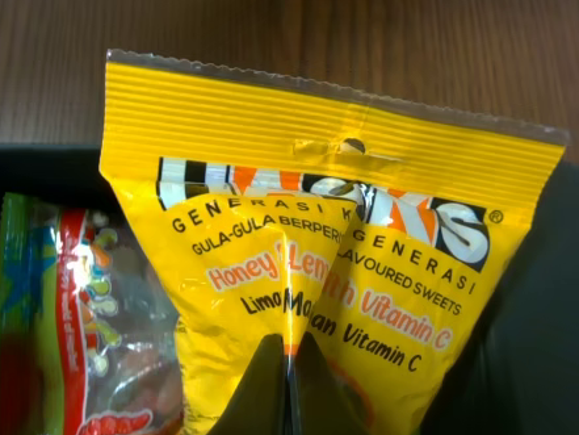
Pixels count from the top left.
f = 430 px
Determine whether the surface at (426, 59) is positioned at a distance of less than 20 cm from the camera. No
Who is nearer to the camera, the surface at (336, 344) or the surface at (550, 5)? The surface at (336, 344), I think.
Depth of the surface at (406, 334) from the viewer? Close to 10.2 cm.
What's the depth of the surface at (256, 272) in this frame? The depth is 9.7 cm.
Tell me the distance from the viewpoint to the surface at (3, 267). The depth is 16.4 cm.
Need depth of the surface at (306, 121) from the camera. 10.1 cm from the camera.
